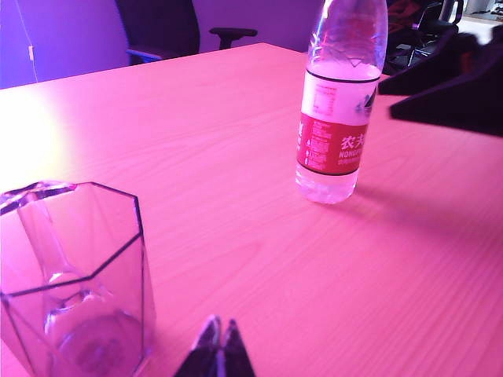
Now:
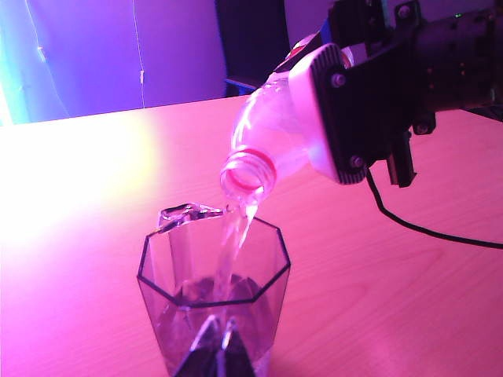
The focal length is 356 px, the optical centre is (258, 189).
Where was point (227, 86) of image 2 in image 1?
[130, 55]
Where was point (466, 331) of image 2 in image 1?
[349, 272]
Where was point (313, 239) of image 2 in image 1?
[208, 207]
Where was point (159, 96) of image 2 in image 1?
[54, 73]
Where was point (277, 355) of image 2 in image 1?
[165, 328]
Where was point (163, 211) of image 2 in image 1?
[4, 193]
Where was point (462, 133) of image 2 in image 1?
hidden
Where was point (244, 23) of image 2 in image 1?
out of view
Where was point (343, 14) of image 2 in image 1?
out of view
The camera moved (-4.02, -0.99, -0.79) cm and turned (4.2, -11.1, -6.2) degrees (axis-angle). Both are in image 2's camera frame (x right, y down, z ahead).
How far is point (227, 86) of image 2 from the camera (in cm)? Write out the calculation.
Same point in image 1: (130, 55)
Lens distortion: small
Corrected for the turn = (130, 55) rotated by (-4.2, 11.1, 6.2) degrees = (218, 81)
Parallax in x = 218 - 227 = -9 px, too small to triangulate
Estimated depth ≈ 167.7 cm
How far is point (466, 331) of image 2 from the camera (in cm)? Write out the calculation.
Same point in image 1: (349, 272)
Lens distortion: small
Corrected for the turn = (349, 272) rotated by (-4.2, 11.1, 6.2) degrees = (418, 321)
Parallax in x = 418 - 466 = -48 px
Pixels from centre = 418 - 258 = 160 px
Depth = (focal length · move right - pixels from centre · move ahead) / parallax = (356 · (-4.02) - 160 · (-0.79)) / (-48) = (-1431.12 - (-126.4)) / (-48) = -1304.72 / (-48) = 27.2 cm
